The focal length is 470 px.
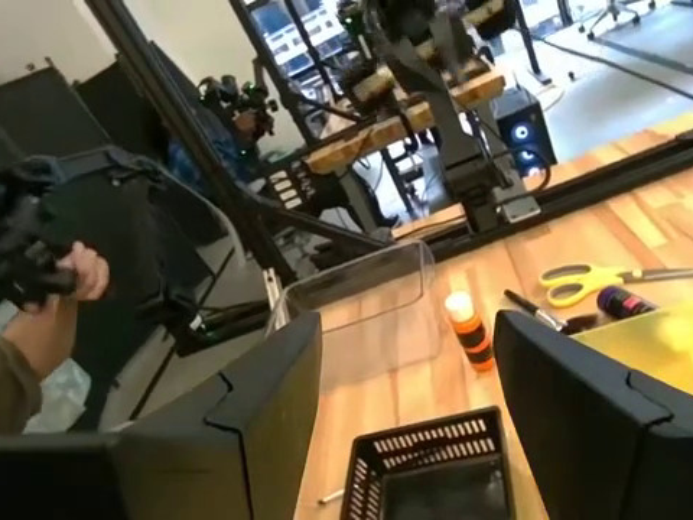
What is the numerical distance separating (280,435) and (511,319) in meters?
0.05

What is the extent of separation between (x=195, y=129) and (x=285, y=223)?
0.19 m

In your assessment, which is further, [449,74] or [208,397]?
[449,74]

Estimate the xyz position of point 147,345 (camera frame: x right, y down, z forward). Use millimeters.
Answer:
(-1332, 578, 3251)

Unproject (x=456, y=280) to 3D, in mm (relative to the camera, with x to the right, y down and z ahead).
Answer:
(171, 32, 719)

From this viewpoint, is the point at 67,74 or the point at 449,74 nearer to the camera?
the point at 449,74

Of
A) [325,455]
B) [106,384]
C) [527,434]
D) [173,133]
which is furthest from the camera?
[106,384]

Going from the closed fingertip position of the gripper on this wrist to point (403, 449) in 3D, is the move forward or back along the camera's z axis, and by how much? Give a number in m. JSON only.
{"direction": "forward", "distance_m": 0.366}

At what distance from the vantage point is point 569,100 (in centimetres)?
328.4

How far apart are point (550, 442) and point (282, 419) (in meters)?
0.05

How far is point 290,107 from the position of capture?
2.06 meters

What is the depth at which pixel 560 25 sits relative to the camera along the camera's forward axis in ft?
13.98

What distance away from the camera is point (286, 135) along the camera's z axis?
6.593 ft

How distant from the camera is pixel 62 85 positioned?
319.1 cm

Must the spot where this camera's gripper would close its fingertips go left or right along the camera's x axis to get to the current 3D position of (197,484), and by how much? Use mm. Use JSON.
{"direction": "left", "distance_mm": 32}

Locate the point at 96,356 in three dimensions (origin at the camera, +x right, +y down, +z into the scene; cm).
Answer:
(-147.3, 56.6, 285.8)

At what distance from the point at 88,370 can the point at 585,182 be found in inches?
111.31

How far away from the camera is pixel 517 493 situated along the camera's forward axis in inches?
16.22

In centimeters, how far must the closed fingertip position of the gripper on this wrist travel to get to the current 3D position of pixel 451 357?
50.9

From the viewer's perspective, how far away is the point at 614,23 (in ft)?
13.27

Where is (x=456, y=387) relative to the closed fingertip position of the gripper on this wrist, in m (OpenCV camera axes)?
(0.113, 0.132, 0.439)

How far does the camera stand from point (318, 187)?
1953 mm

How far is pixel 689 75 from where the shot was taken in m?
2.73

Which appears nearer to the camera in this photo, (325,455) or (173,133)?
(325,455)

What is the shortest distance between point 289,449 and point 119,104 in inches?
154.07

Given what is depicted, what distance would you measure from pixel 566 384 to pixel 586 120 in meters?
3.29

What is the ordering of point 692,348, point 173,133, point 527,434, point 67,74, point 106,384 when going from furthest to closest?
point 67,74, point 106,384, point 173,133, point 692,348, point 527,434
